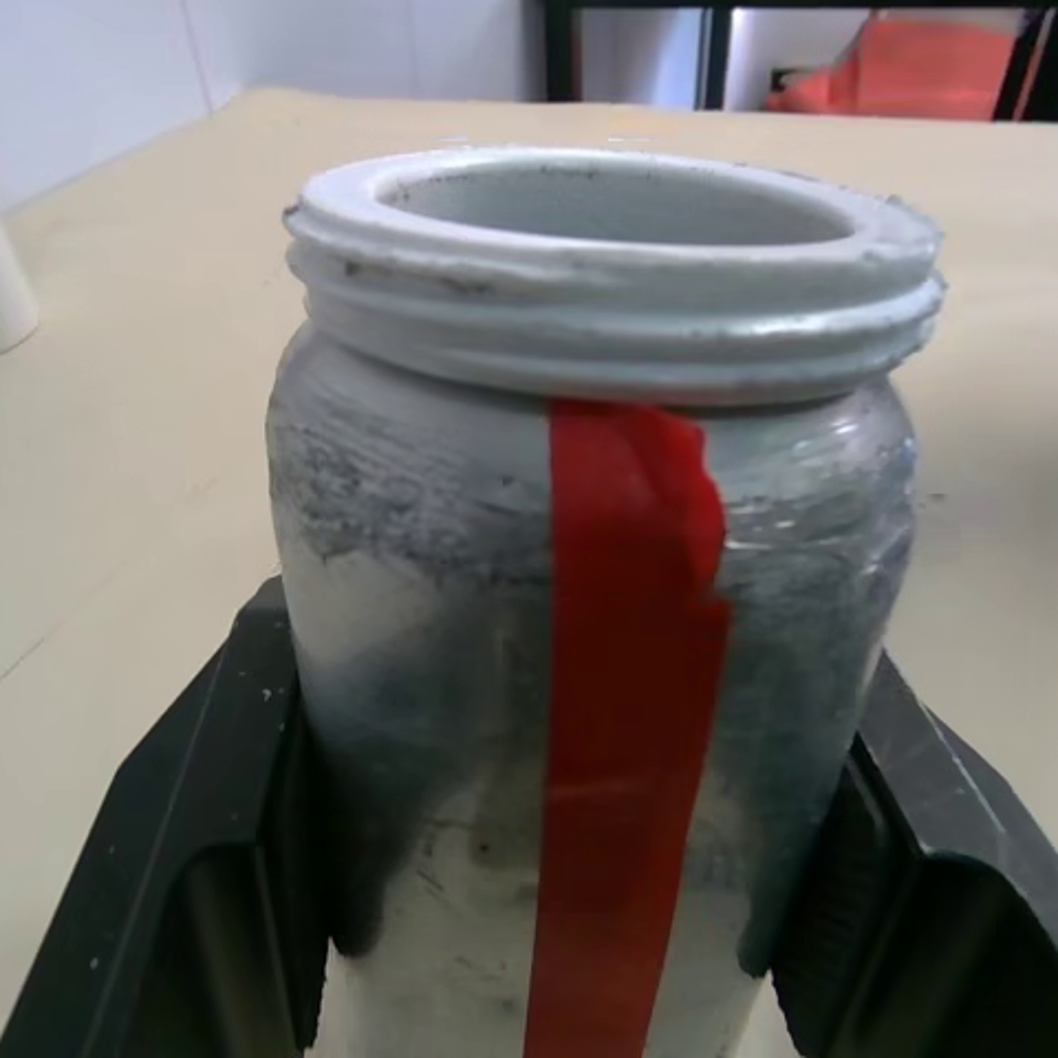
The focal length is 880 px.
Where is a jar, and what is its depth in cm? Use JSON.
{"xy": [519, 309], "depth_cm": 5.2}
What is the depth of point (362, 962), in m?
0.07
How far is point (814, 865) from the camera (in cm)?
6.6
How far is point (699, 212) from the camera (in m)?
0.07
